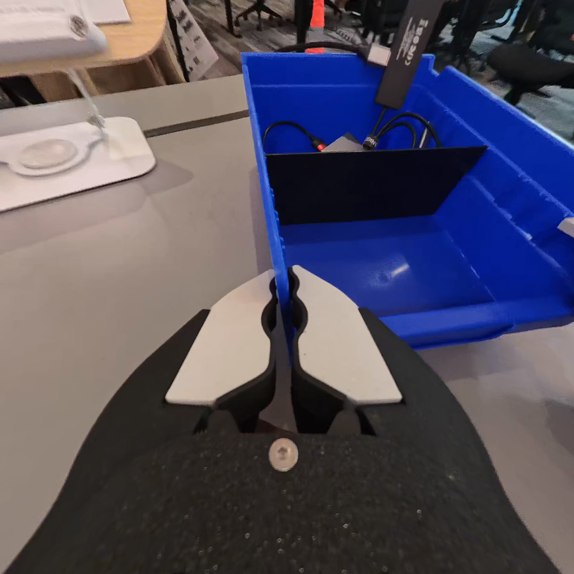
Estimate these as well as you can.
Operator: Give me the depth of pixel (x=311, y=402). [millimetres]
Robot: ~71mm
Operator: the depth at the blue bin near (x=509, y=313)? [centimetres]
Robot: ~14.5cm
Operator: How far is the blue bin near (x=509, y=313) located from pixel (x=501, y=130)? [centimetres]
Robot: ~16.3cm
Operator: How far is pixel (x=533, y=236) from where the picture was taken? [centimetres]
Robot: ~18.1cm
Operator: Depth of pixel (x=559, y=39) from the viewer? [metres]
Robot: ~1.573m
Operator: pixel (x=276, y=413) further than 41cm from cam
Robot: No
